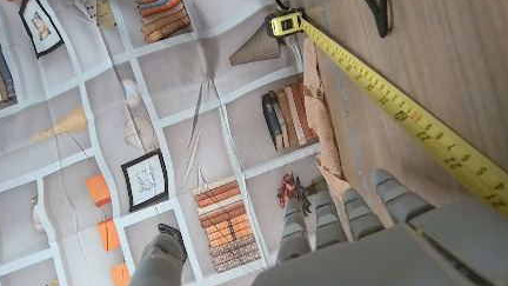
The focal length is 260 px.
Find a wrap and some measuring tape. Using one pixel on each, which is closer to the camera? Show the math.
Wrap: pixel (326, 146), depth ≈ 43.0 cm
Measuring tape: pixel (433, 135), depth ≈ 14.3 cm
Depths: 14.3 < 43.0
Answer: measuring tape
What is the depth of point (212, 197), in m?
0.598
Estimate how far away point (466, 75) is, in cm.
11.7
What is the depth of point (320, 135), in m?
0.440
